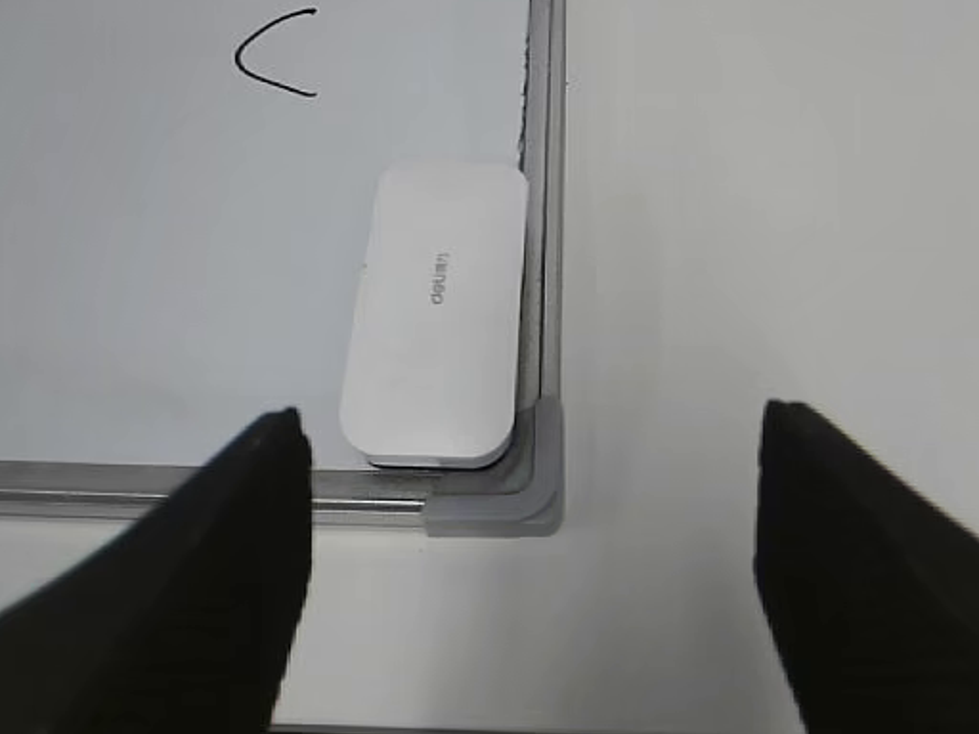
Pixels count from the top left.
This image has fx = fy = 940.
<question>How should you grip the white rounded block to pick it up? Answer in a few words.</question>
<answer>Gently, by its long sides</answer>
<question>What lateral correction lines the TCP up with the eraser at (436, 314)? Reply in plain English.</question>
<answer>Laterally, the eraser at (436, 314) lies away from the gripper tips by 0.032 m left.</answer>
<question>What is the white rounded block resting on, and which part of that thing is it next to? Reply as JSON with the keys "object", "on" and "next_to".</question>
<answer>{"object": "white rounded block", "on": "whiteboard", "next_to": "grey corner of the frame"}</answer>
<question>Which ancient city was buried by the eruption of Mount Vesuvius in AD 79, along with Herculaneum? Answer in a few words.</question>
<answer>Pompeii</answer>
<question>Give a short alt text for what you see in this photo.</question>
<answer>Whiteboard corner with eraser and black marker stroke</answer>
<question>Advance the TCP 0.5 m along its approach direction: would it remain short of the eraser at (436, 314)?</question>
<answer>no</answer>
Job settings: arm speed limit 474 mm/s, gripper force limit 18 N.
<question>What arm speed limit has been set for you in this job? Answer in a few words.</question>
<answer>474 mm/s</answer>
